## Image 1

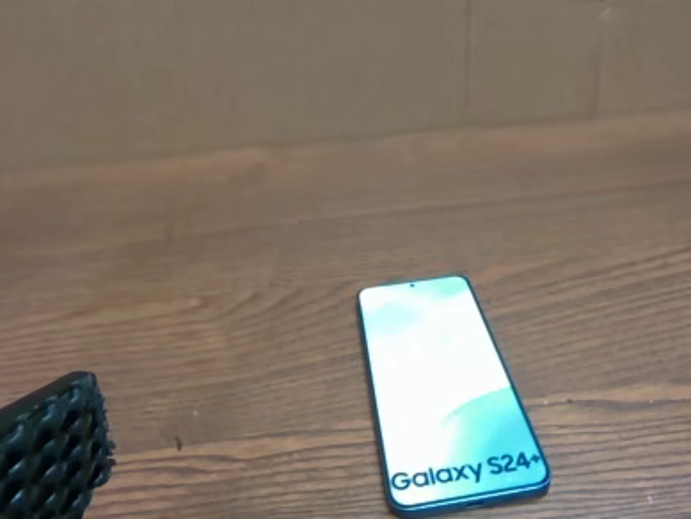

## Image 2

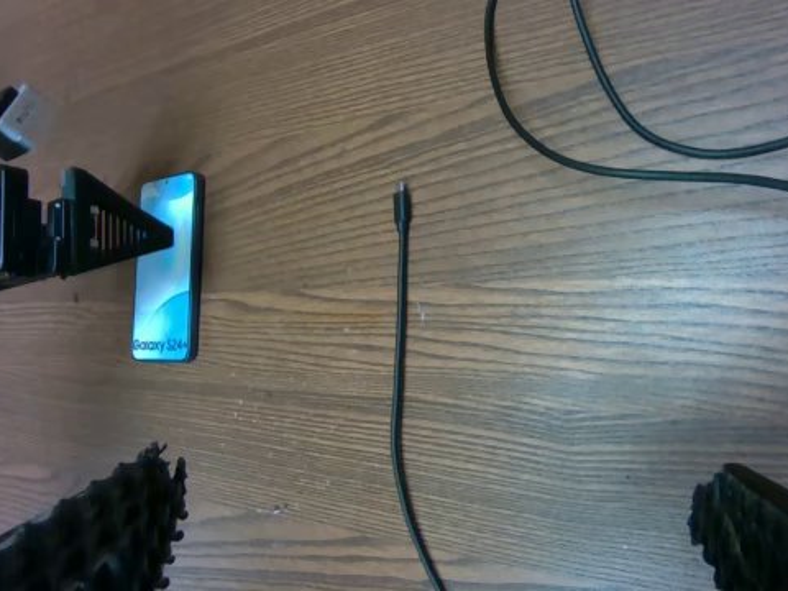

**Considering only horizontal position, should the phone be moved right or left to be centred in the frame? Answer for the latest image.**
right

